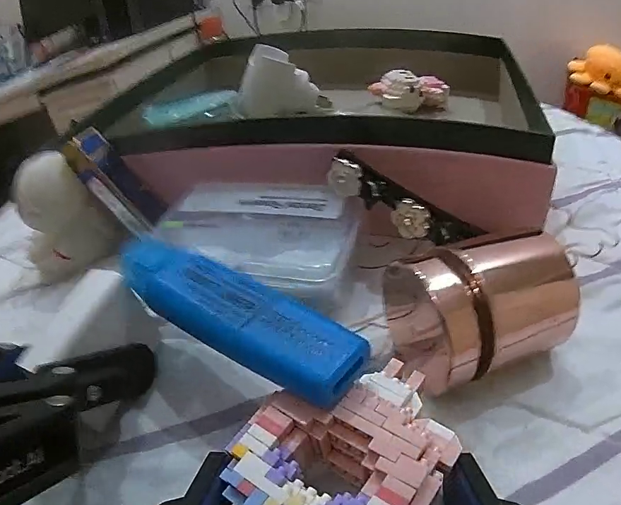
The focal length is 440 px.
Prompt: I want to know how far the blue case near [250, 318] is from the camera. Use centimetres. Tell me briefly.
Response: Relative to the camera, the blue case near [250, 318] sits at a depth of 11.2 cm.

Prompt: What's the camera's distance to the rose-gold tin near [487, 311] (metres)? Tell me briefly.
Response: The range from the camera to the rose-gold tin near [487, 311] is 0.118 m.

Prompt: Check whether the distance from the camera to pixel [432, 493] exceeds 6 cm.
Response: Yes.

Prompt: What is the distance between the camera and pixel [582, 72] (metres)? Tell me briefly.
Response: Pixel [582, 72] lies at roughly 0.906 m from the camera.

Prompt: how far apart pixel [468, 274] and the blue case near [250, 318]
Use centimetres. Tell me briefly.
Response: Straight-line distance, pixel [468, 274] to the blue case near [250, 318]: 6.5 cm.

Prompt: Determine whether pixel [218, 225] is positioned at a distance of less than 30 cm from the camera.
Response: Yes.

